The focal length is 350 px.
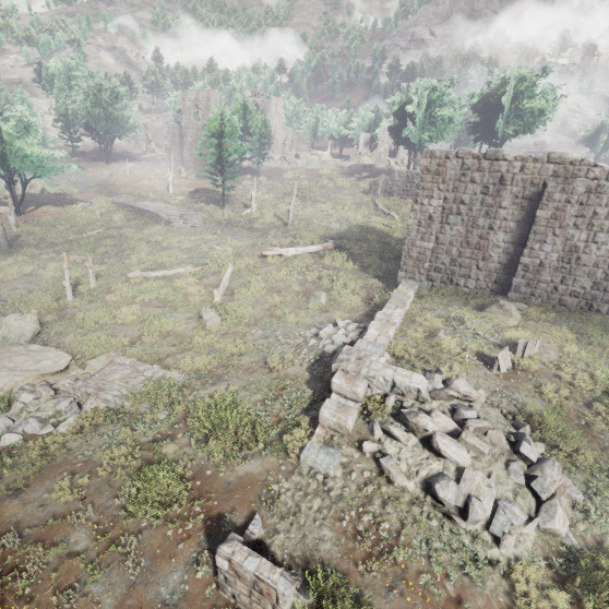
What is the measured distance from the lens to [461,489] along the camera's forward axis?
7350 millimetres

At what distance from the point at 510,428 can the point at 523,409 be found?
1342mm

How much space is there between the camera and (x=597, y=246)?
1480 centimetres

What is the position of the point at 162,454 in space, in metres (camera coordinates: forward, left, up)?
(8.29, 3.48, -3.67)

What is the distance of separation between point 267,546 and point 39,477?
5521 millimetres

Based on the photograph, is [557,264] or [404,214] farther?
[404,214]

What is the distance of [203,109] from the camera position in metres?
54.3

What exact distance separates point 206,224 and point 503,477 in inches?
1203

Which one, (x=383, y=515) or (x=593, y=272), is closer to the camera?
(x=383, y=515)

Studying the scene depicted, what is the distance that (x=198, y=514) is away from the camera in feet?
22.9

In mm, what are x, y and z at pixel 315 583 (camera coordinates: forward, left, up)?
(5903, -197, -4862)

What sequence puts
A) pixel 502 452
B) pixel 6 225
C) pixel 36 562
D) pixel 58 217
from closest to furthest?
pixel 36 562 → pixel 502 452 → pixel 6 225 → pixel 58 217

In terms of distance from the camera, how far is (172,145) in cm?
6039

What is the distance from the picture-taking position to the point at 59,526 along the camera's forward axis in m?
6.62

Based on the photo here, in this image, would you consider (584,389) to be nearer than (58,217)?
Yes

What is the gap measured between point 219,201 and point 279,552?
38.5 m

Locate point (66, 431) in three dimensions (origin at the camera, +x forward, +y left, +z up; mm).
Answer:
(8844, 6234, -3331)

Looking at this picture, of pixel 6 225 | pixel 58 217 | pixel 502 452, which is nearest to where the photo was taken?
pixel 502 452

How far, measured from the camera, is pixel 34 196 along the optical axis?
1647 inches

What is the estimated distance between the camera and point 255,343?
1381cm

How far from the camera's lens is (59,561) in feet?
19.9

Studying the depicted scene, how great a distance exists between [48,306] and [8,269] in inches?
274

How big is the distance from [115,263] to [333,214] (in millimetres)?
19446
